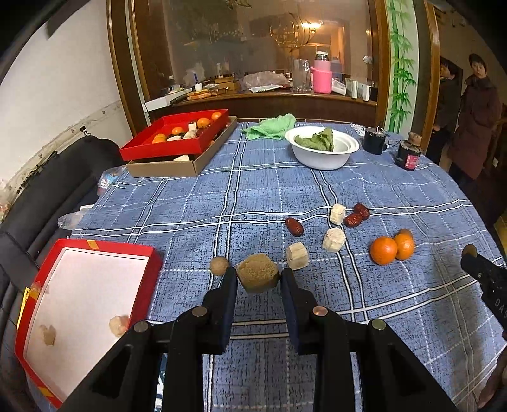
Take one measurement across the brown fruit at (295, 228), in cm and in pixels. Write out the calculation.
Real size ≈ 3.0 cm
Edges: (287, 217), (301, 235)
Size in pixels = sqrt((301 - 287)^2 + (235 - 217)^2) = 23 px
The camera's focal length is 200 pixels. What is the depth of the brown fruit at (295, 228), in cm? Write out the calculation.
Depth = focal length * real size / size in pixels = 200 * 3.0 / 23 = 26.1 cm
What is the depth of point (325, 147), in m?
0.350
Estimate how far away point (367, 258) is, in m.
0.210
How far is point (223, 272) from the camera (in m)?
0.208
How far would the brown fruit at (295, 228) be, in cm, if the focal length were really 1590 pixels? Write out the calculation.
Depth = focal length * real size / size in pixels = 1590 * 3.0 / 23 = 207.4 cm
